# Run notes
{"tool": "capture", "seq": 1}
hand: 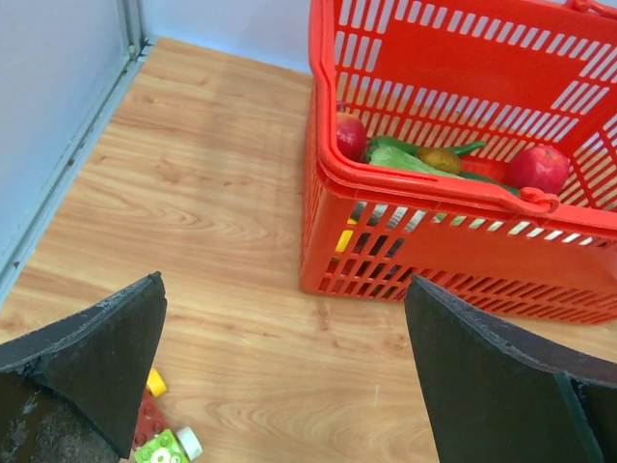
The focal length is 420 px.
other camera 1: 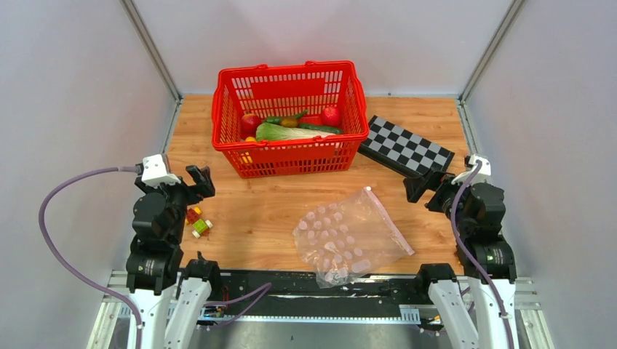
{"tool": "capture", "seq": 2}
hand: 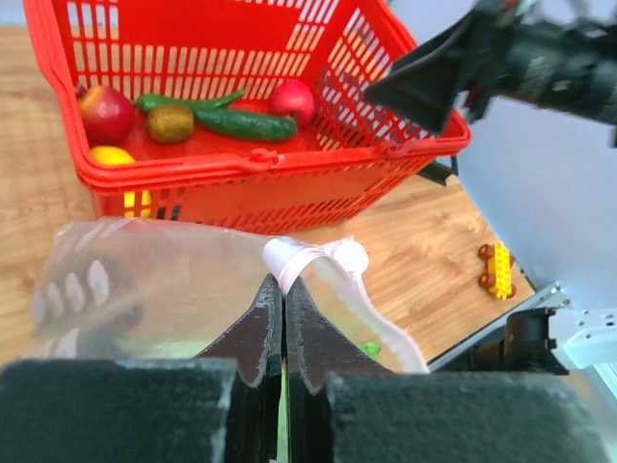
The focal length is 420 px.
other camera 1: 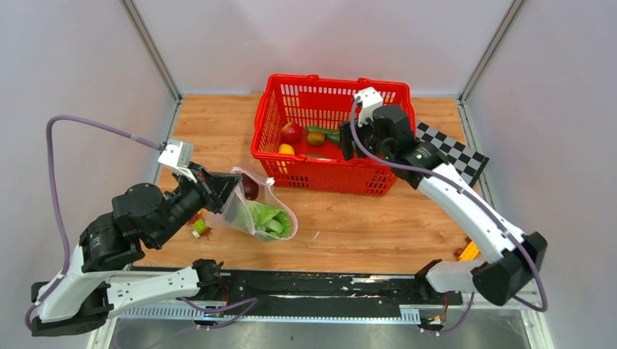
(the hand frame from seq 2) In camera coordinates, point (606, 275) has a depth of 77.1 cm.
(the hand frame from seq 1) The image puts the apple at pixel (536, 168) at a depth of 58.2 cm.
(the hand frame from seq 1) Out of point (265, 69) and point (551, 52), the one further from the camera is point (265, 69).
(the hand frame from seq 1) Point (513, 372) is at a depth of 8.2 cm.
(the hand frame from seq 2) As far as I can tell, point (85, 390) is 3.2 cm from the camera.
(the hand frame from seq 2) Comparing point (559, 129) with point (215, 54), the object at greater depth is point (559, 129).
